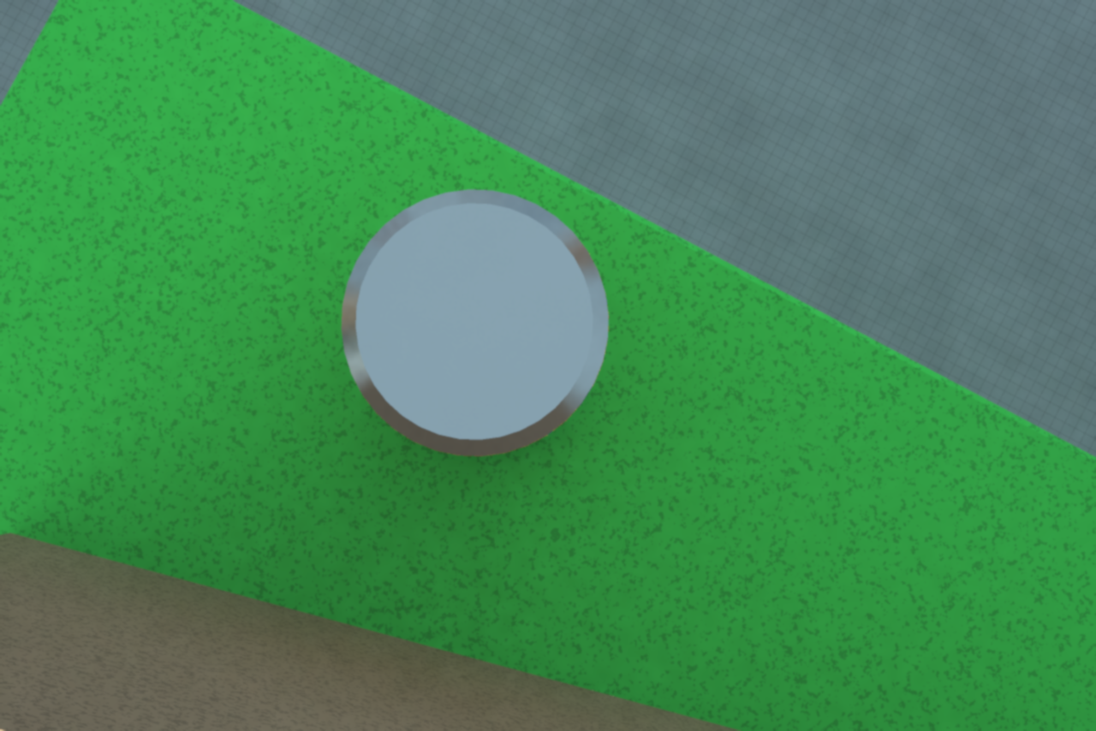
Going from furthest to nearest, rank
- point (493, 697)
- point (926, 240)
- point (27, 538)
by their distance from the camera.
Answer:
1. point (926, 240)
2. point (27, 538)
3. point (493, 697)

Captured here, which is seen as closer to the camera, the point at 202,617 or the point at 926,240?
the point at 202,617

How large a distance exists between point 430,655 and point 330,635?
0.109 ft

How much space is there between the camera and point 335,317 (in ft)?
1.622

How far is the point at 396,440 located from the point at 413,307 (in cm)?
12.7

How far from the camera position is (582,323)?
1.222 feet

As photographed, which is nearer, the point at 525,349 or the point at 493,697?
the point at 525,349

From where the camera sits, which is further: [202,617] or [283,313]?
[283,313]

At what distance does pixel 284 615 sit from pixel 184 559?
0.138 ft

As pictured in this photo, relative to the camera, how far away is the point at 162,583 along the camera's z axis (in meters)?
0.472

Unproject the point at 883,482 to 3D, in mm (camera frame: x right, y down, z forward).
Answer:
(108, 38, 493)

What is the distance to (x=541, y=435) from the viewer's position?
0.375 m

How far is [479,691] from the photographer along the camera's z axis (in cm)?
43.4

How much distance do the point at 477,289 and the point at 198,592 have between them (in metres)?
0.162

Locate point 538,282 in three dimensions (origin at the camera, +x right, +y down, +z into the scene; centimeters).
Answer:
(-0.2, -2.0, 37.3)

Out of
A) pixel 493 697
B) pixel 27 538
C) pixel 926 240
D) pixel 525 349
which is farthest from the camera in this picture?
pixel 926 240

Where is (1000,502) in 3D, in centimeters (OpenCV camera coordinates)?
(14.6, 4.4, 49.3)

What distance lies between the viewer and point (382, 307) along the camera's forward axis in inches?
14.66

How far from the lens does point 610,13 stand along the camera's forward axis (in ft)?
3.790

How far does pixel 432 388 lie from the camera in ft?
1.219

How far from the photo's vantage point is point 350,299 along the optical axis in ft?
1.228

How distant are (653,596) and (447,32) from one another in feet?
2.449

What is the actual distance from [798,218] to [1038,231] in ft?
0.595
